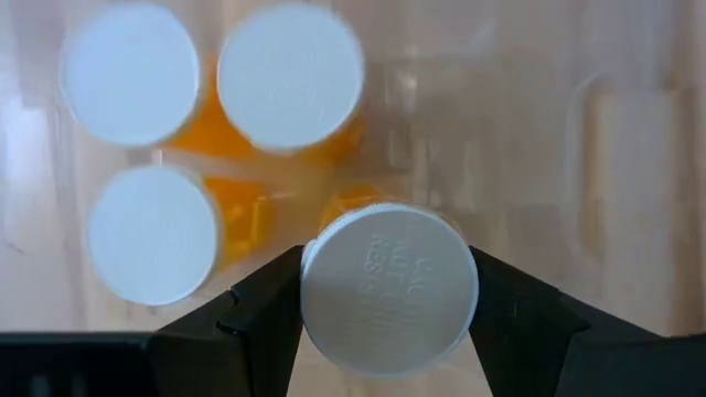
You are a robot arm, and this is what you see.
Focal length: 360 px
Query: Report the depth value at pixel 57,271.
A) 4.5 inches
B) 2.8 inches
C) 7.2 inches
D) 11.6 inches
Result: C)
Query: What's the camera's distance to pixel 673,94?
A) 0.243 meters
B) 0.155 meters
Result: B)
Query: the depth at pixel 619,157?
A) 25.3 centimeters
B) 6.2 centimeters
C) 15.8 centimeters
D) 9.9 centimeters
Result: C)
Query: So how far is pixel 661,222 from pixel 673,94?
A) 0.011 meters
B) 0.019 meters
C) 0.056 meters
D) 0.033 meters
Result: C)
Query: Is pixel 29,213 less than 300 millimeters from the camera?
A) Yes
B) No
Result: A)
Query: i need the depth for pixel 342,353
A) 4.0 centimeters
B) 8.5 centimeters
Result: B)
